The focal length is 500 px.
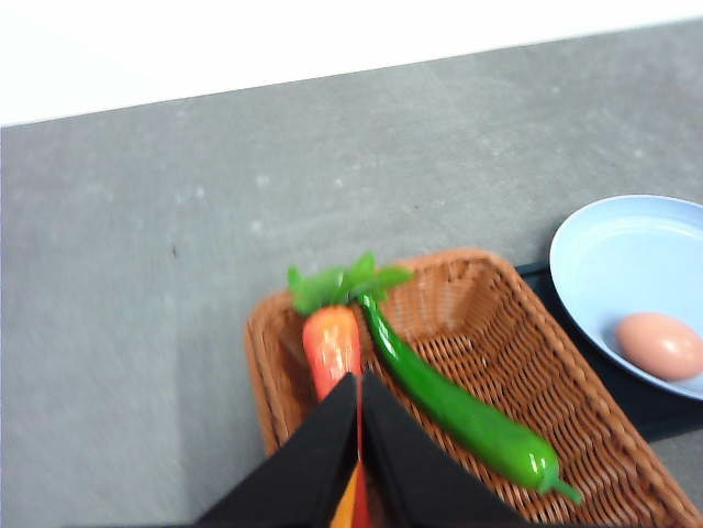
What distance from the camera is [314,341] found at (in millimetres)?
318

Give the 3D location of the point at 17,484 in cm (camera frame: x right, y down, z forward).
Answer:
(-22.8, 14.5, 32.5)

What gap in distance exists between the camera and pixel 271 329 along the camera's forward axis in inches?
13.21

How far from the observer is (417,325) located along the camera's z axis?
0.387m

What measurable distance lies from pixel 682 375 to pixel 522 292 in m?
0.124

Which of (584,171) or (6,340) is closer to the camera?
(6,340)

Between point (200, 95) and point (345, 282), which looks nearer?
point (345, 282)

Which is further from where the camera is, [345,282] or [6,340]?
[6,340]

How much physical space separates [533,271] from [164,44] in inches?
20.04

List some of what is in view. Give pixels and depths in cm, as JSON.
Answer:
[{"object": "wicker basket", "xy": [472, 319], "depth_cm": 38.6}, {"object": "pinkish-brown egg", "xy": [659, 344], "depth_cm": 35.0}, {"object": "red-orange carrot", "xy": [332, 347], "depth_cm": 31.6}, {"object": "long green pepper", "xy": [461, 413], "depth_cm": 31.6}, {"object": "light-blue plate", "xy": [615, 265], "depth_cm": 44.8}]

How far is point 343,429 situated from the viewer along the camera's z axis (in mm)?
95

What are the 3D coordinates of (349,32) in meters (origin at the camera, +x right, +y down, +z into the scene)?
(-0.021, -0.308, 0.669)

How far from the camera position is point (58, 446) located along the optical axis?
34.4cm

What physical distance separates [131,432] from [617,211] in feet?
1.478

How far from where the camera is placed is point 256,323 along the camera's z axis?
1.079 feet

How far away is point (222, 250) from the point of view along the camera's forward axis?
1.550ft

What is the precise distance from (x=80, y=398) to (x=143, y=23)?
44.3cm

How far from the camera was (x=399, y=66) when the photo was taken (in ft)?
2.354
